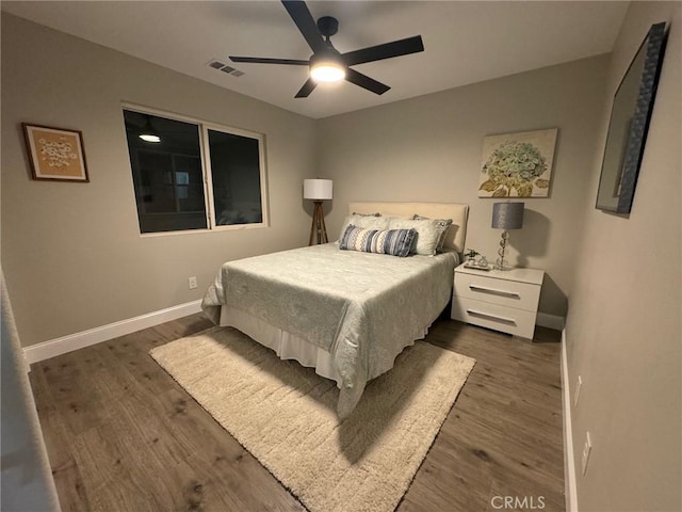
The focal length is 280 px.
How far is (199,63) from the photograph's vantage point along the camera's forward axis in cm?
253

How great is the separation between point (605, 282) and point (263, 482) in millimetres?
1830

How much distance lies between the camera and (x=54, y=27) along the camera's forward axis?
79.3 inches

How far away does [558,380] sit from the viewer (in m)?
1.97

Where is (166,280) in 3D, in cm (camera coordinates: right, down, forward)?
(-180, 25, 286)

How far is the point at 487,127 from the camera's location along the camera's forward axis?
289cm

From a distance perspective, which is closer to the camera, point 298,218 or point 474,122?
point 474,122

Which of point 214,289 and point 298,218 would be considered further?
point 298,218

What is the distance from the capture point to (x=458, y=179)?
123 inches

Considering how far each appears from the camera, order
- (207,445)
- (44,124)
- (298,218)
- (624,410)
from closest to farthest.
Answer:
(624,410), (207,445), (44,124), (298,218)

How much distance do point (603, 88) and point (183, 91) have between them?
380 centimetres

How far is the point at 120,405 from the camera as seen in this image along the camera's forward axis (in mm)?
1718

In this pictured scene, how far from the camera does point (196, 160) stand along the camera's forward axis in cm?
305

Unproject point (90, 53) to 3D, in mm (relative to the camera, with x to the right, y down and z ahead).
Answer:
(-1989, -1600, 2191)

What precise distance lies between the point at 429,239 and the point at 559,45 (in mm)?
1835

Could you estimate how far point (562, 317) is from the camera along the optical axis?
2701 millimetres

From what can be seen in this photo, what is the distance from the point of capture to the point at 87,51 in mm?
2180

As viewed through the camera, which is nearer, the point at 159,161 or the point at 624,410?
the point at 624,410

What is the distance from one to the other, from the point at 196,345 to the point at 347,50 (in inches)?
111

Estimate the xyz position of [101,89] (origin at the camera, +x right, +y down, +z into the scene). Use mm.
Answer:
(-1972, -1375, 2279)

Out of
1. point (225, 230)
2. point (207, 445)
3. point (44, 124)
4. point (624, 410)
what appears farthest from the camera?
point (225, 230)

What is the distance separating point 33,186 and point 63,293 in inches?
33.5

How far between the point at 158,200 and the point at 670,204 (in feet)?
11.3
